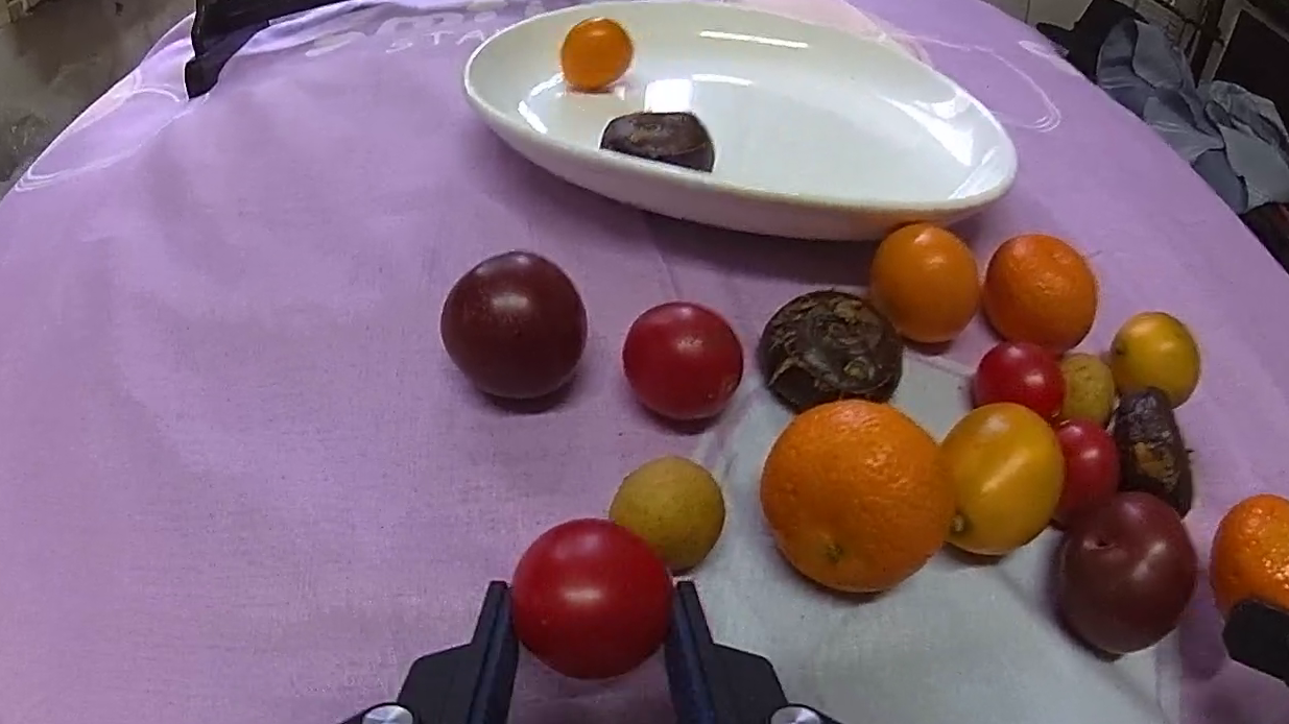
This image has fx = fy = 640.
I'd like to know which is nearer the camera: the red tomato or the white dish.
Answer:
The red tomato.
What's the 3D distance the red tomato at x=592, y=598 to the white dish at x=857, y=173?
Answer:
23.4 cm.
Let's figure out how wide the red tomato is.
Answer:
2.8 cm.
